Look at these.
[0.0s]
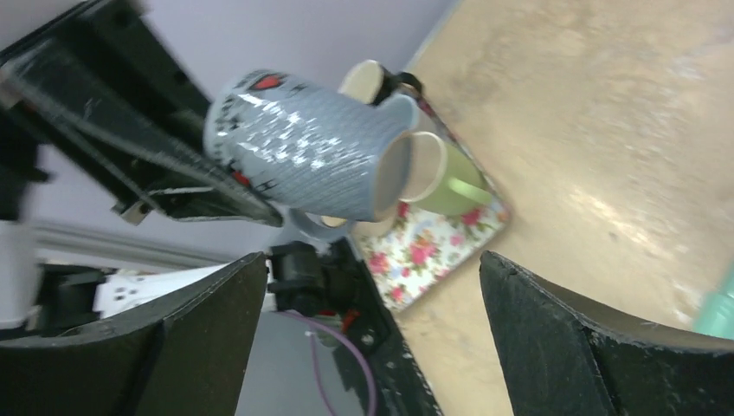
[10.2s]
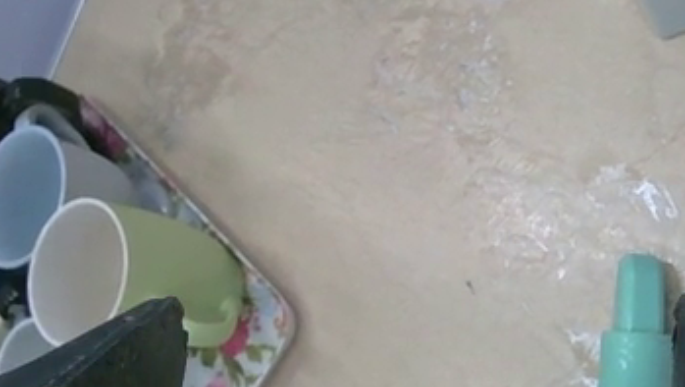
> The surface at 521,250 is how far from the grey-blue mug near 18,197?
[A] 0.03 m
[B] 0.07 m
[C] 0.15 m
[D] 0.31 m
D
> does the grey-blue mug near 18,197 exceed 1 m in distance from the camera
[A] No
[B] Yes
A
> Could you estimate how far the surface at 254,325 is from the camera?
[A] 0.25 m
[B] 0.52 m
B
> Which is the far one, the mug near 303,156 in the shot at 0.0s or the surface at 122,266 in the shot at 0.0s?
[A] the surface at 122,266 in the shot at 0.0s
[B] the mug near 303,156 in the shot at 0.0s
A
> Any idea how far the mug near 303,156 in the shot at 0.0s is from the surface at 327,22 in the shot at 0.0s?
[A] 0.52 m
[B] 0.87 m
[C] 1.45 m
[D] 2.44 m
A
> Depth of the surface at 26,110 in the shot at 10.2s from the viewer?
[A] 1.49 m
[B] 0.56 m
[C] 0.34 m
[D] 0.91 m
B
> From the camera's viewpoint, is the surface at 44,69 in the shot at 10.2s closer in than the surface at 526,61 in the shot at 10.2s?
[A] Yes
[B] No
B
